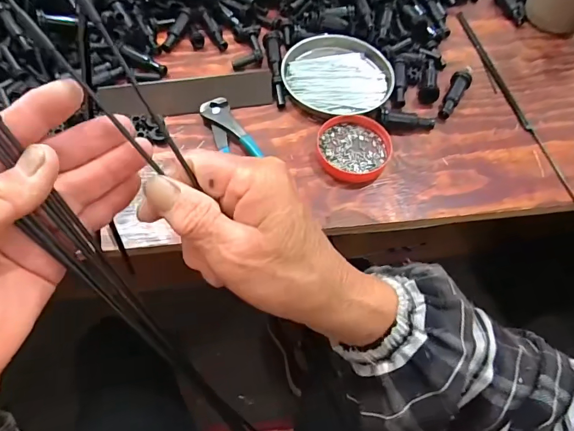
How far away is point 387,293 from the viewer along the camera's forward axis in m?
0.231

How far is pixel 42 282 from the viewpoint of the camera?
202mm

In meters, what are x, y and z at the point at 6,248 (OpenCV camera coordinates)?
(-0.133, 0.016, 0.194)

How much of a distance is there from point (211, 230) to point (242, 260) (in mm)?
21

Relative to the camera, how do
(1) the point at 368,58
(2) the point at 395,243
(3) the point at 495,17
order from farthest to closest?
(2) the point at 395,243
(3) the point at 495,17
(1) the point at 368,58

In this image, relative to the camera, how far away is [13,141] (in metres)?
0.190

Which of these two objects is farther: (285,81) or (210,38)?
(210,38)

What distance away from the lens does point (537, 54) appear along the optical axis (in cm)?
58.4

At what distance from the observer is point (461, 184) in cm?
45.1

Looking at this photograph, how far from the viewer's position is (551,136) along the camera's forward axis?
0.508 meters

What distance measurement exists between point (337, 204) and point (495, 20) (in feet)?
1.422

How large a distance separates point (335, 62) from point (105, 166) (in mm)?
400

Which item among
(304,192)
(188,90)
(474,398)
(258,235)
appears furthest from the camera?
(188,90)

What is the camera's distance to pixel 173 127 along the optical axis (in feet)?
1.526

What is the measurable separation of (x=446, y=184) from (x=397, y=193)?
2.30 inches

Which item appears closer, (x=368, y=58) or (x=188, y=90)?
(x=188, y=90)

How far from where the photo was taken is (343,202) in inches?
16.89

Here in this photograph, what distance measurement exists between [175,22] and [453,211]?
416mm

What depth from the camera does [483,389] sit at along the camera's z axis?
24.1 centimetres

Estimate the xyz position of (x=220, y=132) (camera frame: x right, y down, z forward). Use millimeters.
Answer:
(-74, -92, 455)

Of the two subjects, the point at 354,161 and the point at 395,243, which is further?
the point at 395,243

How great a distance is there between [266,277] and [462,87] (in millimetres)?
436

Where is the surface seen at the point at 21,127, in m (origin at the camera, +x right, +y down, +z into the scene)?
(-0.124, -0.041, 0.190)
